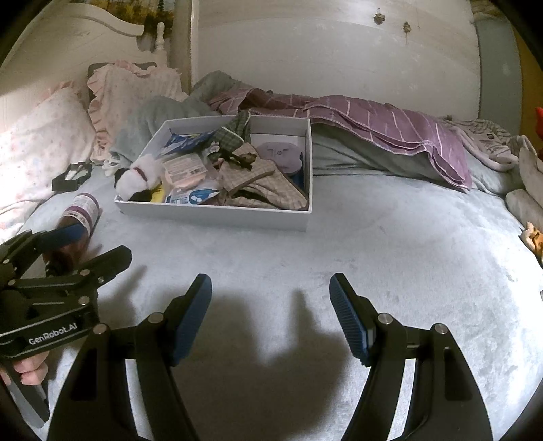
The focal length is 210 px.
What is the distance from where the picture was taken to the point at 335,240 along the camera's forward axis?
8.63 inches

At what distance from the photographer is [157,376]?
0.043m

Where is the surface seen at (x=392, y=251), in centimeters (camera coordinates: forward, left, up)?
(20.3, -13.7, -3.2)

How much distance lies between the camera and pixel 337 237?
8.81 inches

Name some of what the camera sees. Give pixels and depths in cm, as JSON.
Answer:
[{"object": "bed", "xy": [390, 258], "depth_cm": 19.4}, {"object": "filled box", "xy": [217, 214], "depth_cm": 22.5}]

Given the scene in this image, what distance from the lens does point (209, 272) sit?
18.2cm

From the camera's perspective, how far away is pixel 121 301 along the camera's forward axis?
14.6 cm

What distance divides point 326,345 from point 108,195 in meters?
0.424

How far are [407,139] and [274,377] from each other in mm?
439

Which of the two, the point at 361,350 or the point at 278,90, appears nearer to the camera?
the point at 361,350

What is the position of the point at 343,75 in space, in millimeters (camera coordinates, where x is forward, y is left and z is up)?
(874, -406, 806)

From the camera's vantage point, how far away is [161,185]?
26.5cm

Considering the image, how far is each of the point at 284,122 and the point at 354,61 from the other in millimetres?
964

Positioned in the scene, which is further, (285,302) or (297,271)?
(297,271)

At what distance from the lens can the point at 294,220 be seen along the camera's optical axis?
221 mm

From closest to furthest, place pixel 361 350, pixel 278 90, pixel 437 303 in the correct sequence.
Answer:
pixel 361 350 → pixel 437 303 → pixel 278 90

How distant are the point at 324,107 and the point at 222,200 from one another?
0.248m

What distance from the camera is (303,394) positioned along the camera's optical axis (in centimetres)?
9.8
